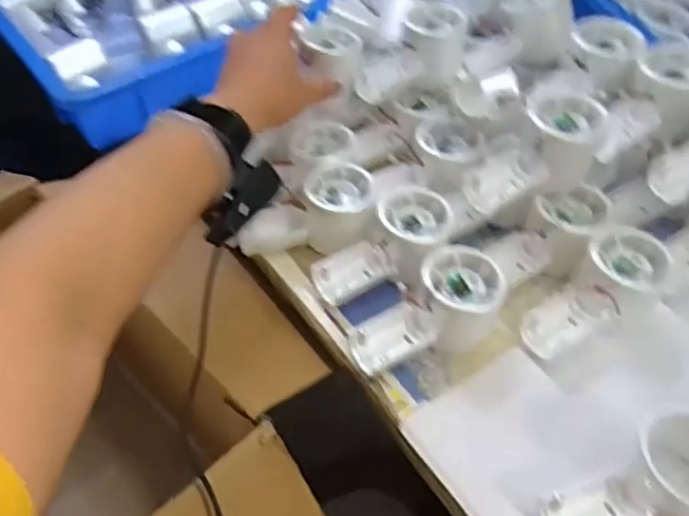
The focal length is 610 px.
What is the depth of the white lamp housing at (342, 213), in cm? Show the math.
Edges: (335, 161), (335, 251)
Physical size ≈ 7.6 cm
Size in the image = 251 − 161 = 90 px
Depth = focal length × physical size / size in the image = 610 × 7.6 / 90 = 51.5 cm
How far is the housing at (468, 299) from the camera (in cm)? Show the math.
Edges: (462, 245), (462, 352)
Physical size ≈ 7.9 cm
Size in the image = 352 − 245 = 107 px
Depth = focal length × physical size / size in the image = 610 × 7.9 / 107 = 45.0 cm
